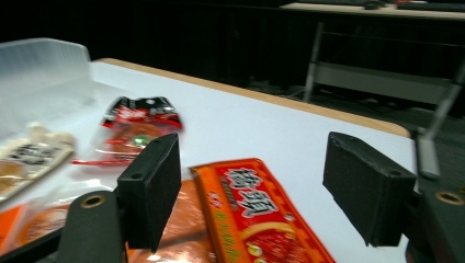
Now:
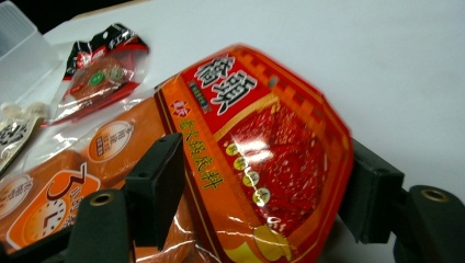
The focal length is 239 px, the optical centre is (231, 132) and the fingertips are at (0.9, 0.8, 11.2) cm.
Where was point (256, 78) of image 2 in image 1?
[276, 205]
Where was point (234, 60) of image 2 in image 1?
[260, 181]
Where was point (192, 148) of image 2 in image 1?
[223, 239]
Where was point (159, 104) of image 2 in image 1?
[198, 190]
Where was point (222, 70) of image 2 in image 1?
[249, 183]
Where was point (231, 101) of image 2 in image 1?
[255, 211]
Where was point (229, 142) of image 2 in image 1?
[252, 243]
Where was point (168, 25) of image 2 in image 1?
[202, 114]
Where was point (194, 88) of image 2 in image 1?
[225, 184]
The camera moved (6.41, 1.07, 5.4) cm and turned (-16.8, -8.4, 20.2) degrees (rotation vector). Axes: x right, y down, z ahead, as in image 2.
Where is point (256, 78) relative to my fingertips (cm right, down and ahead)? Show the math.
In image 1: (276, 205)
Lens distortion: small
Corrected for the turn = (276, 205) rotated by (16.8, 8.4, -20.2) degrees = (322, 109)
Disparity in x = 322 - 256 = 66 px
Pixels from centre = 322 - 231 = 91 px
Depth = (focal length * move right - pixels from centre * move ahead) / disparity = (239 * 6.41 - 91 * 5.4) / 66 = (1531.99 - 491.4) / 66 = 1040.59 / 66 = 15.8 cm
Right of the camera = (x - centre x) * depth / focal length = (256 - 231) * 15.8 / 239 = 1.7 cm
Down from the camera = (y - centre y) * depth / focal length = (78 - 132) * 15.8 / 239 = -3.6 cm
From the fingertips = (right, down, depth) - fingertips = (1.7, -3.6, 15.8) - (0.9, 0.8, 11.2) = (0.8, -4.4, 4.6) cm
Between the fingers? no
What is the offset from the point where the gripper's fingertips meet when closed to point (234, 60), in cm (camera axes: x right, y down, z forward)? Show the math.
In image 1: (260, 181)
Lens distortion: small
Corrected for the turn = (260, 181) rotated by (16.8, 8.4, -20.2) degrees = (299, 92)
Disparity in x = 299 - 234 = 65 px
Pixels from centre = 299 - 231 = 68 px
Depth = (focal length * move right - pixels from centre * move ahead) / disparity = (239 * 6.41 - 68 * 5.4) / 65 = (1531.99 - 367.2) / 65 = 1164.79 / 65 = 17.9 cm
Right of the camera = (x - centre x) * depth / focal length = (234 - 231) * 17.9 / 239 = 0.2 cm
Down from the camera = (y - centre y) * depth / focal length = (60 - 132) * 17.9 / 239 = -5.4 cm
From the fingertips = (right, down, depth) - fingertips = (0.2, -5.4, 17.9) - (0.9, 0.8, 11.2) = (-0.7, -6.2, 6.7) cm
Between the fingers? no
